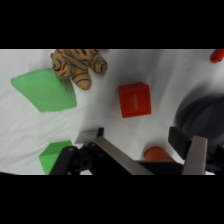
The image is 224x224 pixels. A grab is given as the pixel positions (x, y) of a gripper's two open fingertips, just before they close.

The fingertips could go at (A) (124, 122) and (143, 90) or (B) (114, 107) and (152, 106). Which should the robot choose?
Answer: B

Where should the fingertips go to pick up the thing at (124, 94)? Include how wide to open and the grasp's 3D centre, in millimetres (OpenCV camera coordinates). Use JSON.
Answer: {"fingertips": [[114, 102], [151, 95]], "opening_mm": 80, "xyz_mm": [43, -31, 254]}

